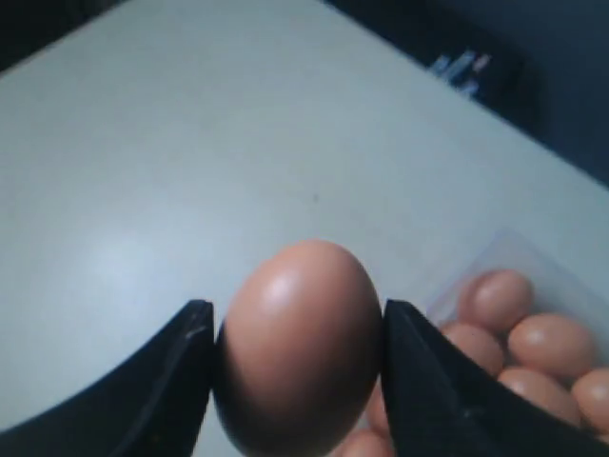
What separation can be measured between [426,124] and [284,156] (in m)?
0.150

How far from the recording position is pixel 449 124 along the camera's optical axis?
0.481 meters

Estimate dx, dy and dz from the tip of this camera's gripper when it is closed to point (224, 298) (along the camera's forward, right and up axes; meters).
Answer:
(0.294, -0.069, -0.047)

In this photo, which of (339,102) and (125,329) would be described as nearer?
(125,329)

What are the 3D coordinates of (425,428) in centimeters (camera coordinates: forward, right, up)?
(8.7, 2.3, -4.0)

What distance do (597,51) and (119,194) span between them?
27.18 inches

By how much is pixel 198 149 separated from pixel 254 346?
0.425 m

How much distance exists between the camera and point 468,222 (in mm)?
426

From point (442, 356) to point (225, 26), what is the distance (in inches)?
22.81

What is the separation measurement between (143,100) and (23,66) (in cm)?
18.6

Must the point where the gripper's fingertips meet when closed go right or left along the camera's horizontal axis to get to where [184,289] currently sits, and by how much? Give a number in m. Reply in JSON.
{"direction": "left", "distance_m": 0.106}

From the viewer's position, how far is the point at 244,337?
10.3 cm

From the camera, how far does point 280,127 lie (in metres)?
0.504

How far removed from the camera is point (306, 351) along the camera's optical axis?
98 mm

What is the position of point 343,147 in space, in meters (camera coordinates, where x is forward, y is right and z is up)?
(0.483, 0.041, 0.063)

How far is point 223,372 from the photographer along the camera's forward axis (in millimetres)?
105

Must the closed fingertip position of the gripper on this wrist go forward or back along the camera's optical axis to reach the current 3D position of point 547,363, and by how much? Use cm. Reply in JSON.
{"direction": "forward", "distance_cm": 20.4}

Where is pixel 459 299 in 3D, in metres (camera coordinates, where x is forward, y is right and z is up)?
(0.359, 0.119, -0.069)

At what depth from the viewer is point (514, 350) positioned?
0.337m

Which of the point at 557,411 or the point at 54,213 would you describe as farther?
the point at 54,213

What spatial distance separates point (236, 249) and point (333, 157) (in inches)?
5.36

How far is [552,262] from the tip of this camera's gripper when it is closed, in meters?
0.280

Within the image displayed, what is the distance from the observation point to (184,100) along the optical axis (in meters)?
0.539

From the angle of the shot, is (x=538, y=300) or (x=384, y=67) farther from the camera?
(x=384, y=67)

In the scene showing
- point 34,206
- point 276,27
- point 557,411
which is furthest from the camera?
point 276,27

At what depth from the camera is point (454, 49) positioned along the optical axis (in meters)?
0.789

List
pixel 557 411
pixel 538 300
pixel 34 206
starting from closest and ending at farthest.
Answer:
pixel 557 411, pixel 538 300, pixel 34 206
